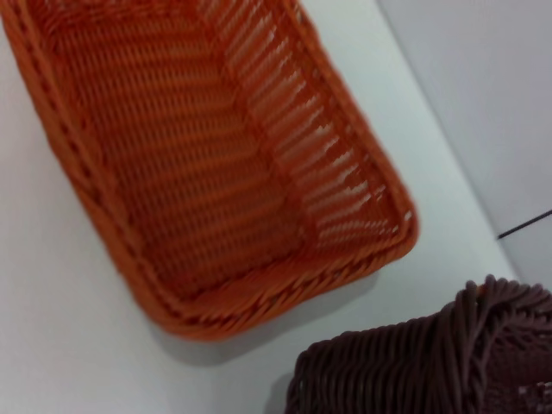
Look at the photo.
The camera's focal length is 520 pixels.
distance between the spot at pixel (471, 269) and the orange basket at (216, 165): 253 mm
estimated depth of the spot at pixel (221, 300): 292 mm
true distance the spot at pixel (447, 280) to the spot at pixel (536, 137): 155 mm
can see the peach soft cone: No
